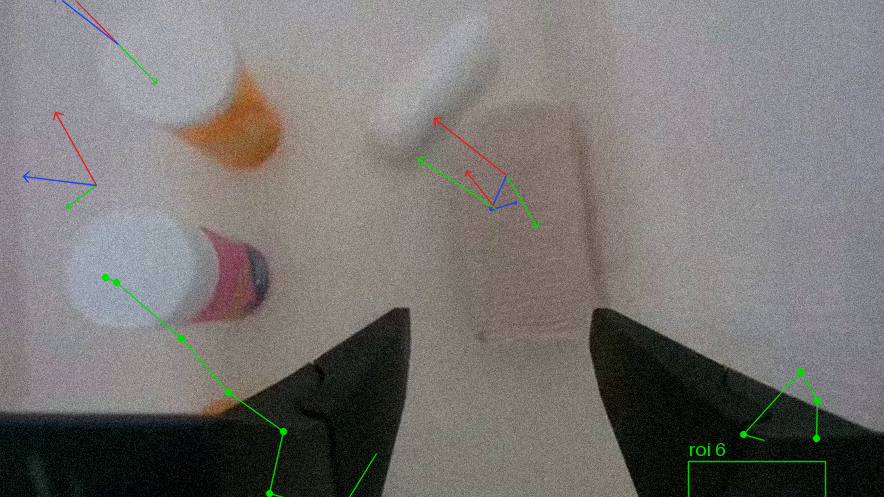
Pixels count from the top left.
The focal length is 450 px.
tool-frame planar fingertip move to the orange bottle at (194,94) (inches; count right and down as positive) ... -4.0, -2.1
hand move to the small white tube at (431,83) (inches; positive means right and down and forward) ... -0.7, -2.3, +5.2
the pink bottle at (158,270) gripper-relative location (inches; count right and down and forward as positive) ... -4.1, +0.0, +1.5
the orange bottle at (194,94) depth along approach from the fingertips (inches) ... 2.9
